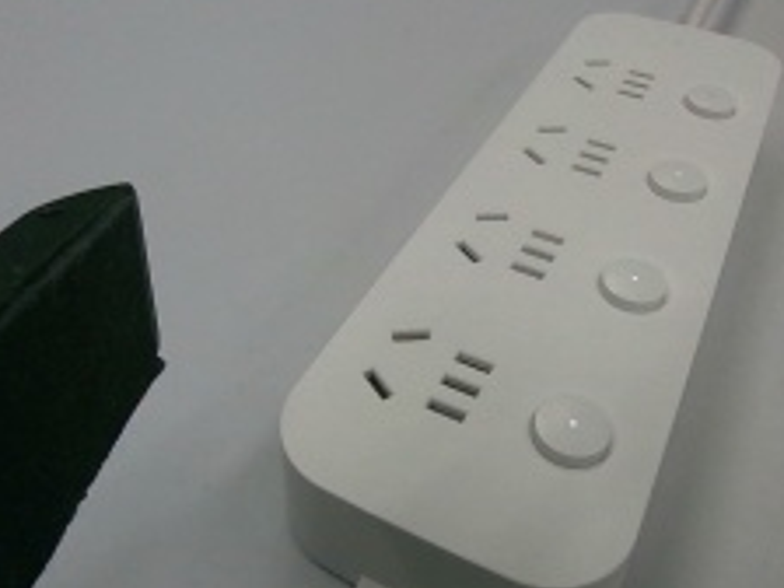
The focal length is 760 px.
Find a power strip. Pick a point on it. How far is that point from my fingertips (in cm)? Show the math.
Where the fingertips would meet: pixel (498, 269), depth ≈ 11.2 cm
Power strip: pixel (547, 344), depth ≈ 15.7 cm
Ahead = object depth - fingertip depth = 15.7 - 11.2 = 4.5 cm
Right of the fingertips ≈ 1.4 cm
Down from the fingertips ≈ 1.6 cm
Total distance = √(ahead² + right² + down²) = √(4.5² + 1.4² + 1.6²) = 5.0 cm
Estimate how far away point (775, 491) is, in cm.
16.6
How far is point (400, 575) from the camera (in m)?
0.136
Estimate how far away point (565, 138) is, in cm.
21.1
